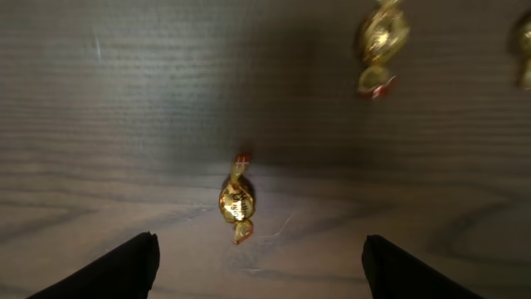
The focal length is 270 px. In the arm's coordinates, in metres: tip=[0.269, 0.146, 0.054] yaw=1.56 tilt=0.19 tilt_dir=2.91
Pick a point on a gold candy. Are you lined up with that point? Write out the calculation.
Gold candy: pixel (236, 202)
Where the gripper would land: (261, 168)
Offset right in the image ≈ -0.014 m
Offset up in the image ≈ -0.015 m
Image right, in the arm's axes = (cos(yaw), sin(yaw)) = (cos(1.56), sin(1.56)) = (0.011, 1.000)
Image up, in the arm's axes = (-sin(yaw), cos(yaw)) = (-1.000, 0.011)
Move = offset right × image right + offset up × image up = -0.014 × (0.011, 1.000) + (-0.015) × (-1.000, 0.011) = (0.015, -0.014) m
Goal = tip + move = (0.269, 0.146) + (0.015, -0.014) = (0.284, 0.132) m
Length of the move = √(0.015² + (-0.014)²) = 0.021 m
Lined up (within 0.02 m)? 0.021 ≥ 0.02, so no
